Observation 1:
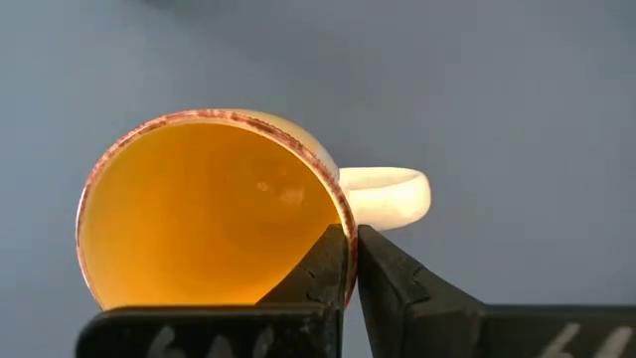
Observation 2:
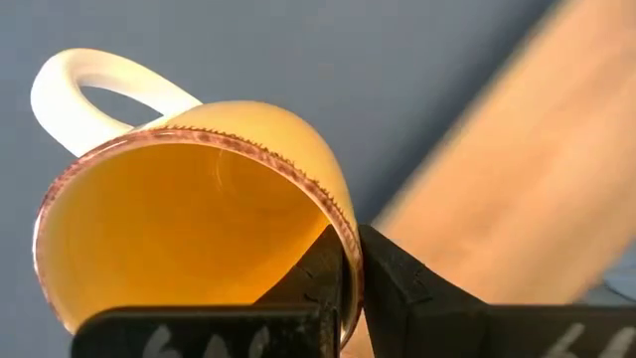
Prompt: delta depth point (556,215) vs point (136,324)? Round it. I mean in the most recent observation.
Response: about 8 inches

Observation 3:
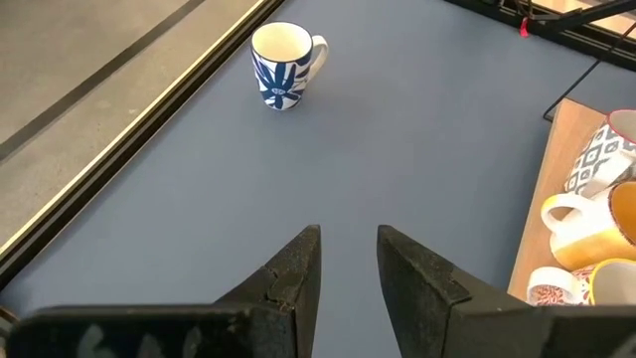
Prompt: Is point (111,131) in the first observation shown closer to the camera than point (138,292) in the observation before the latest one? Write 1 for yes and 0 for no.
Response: 0

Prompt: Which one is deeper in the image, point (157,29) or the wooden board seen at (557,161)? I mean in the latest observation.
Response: point (157,29)

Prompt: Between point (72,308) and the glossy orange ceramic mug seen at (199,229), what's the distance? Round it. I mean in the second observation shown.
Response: about 2 inches

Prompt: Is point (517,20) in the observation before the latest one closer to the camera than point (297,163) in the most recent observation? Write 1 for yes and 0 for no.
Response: 1

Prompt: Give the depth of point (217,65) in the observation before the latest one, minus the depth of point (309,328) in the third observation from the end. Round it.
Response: 6 inches

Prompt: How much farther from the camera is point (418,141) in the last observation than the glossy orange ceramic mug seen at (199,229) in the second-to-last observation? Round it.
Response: 15 inches

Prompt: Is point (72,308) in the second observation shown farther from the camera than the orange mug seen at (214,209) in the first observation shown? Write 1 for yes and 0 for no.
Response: 0

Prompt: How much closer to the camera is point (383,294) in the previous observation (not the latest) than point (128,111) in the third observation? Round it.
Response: 58 inches

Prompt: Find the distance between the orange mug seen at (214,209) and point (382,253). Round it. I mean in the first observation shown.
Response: about 4 inches

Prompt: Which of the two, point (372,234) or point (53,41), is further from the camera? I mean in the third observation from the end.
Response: point (53,41)

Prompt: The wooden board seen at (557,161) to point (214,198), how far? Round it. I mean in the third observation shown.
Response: about 19 inches

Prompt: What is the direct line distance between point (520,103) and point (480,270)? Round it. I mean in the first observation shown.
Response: about 4 inches

